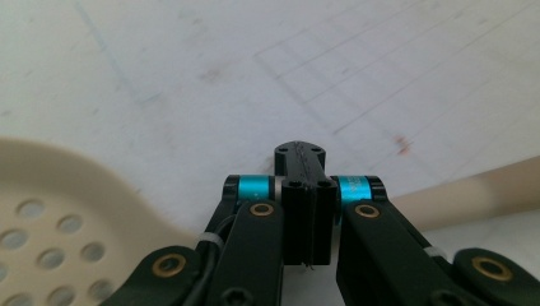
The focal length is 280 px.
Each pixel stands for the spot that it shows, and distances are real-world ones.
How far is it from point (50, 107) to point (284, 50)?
0.135 meters

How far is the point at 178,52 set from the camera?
0.170m

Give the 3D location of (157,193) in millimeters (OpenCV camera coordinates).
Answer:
(-49, 18, 120)

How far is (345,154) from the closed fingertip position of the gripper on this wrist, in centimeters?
3.0

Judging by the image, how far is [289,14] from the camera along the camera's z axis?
0.188 meters

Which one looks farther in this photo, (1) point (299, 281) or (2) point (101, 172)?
(2) point (101, 172)

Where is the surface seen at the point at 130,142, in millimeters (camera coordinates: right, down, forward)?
(-69, -5, 135)

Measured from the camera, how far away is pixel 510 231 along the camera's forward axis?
0.108 metres

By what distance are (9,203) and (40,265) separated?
3.6cm

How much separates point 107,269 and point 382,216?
3.43 inches

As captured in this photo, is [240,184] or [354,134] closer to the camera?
[240,184]

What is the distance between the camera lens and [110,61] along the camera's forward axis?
0.167 m

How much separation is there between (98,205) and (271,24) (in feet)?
0.481

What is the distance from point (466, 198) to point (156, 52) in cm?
17.8

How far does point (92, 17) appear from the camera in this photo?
0.193 metres

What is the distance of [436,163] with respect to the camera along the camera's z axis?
12.4 centimetres

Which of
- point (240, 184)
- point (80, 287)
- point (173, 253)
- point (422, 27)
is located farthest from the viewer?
point (422, 27)

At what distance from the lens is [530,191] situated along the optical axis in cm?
9.8

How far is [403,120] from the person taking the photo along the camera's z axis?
13.7cm

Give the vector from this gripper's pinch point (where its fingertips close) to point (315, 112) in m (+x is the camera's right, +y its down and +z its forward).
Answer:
(0.013, -0.028, 0.028)

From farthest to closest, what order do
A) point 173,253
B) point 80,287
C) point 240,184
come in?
point 80,287 > point 240,184 > point 173,253

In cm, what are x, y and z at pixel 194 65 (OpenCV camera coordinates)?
(-4.5, -5.2, 16.3)

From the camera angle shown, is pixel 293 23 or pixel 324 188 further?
pixel 293 23

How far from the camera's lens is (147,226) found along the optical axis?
9.6 centimetres

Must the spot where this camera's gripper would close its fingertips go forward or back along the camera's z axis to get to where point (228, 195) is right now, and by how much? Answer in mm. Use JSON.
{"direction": "back", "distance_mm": 32}

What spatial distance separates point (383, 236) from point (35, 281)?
12.5 centimetres

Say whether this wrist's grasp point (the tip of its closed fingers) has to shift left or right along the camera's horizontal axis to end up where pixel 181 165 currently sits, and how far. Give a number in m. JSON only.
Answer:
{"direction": "left", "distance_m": 0.050}
